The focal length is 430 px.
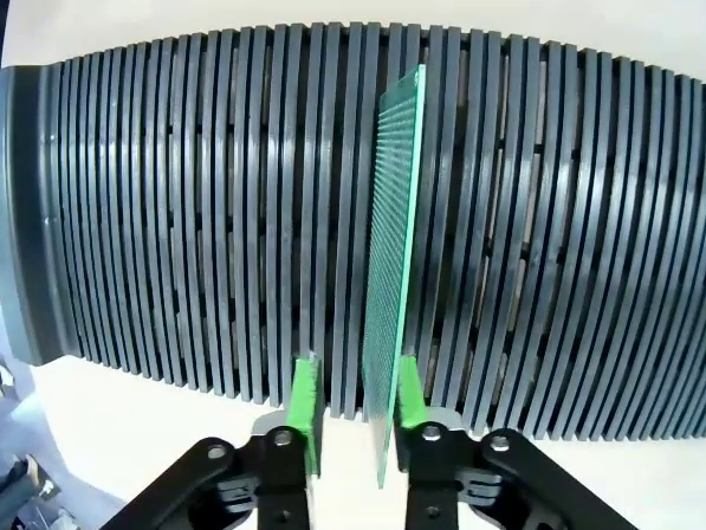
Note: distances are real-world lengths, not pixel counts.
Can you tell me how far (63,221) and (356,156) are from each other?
0.561ft

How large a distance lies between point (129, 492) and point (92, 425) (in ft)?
0.231

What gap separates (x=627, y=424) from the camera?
0.181 metres

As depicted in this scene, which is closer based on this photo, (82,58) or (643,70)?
(643,70)

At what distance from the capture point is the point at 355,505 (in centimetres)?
24.1

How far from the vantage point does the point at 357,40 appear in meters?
0.156

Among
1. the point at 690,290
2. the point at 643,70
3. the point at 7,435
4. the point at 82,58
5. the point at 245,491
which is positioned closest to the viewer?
the point at 245,491

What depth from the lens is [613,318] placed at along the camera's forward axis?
170 millimetres

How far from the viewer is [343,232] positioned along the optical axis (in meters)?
0.177

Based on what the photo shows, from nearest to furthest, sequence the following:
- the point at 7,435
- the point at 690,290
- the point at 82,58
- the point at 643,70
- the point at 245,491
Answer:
the point at 245,491, the point at 643,70, the point at 690,290, the point at 82,58, the point at 7,435

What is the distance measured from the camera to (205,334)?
8.18 inches

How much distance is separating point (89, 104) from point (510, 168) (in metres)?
0.206

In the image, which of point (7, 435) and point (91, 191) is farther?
point (7, 435)

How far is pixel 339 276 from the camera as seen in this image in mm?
183

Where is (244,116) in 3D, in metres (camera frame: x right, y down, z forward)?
(-0.046, -0.063, 0.171)

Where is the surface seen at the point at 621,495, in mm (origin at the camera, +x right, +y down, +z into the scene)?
(168, 144, 204)

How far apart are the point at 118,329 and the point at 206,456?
0.152 metres

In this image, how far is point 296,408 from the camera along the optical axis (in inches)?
4.72

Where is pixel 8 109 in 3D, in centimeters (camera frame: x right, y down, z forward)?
(-18.6, -8.4, 16.7)

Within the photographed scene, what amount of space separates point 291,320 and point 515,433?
0.116 m

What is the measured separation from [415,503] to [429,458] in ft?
0.056

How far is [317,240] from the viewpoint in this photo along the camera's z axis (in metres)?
0.180

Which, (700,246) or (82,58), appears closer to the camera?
(700,246)
